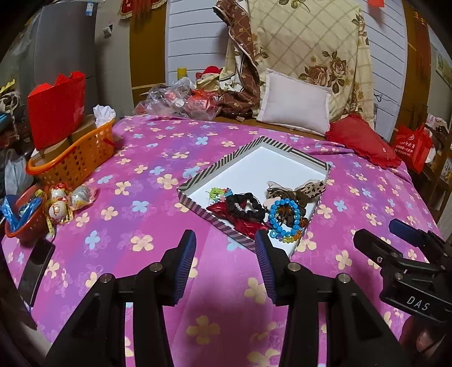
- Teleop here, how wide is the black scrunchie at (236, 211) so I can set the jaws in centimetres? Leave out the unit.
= 6.8
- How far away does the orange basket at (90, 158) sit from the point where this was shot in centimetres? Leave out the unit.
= 38.4
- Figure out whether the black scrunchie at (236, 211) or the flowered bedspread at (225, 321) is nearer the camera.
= flowered bedspread
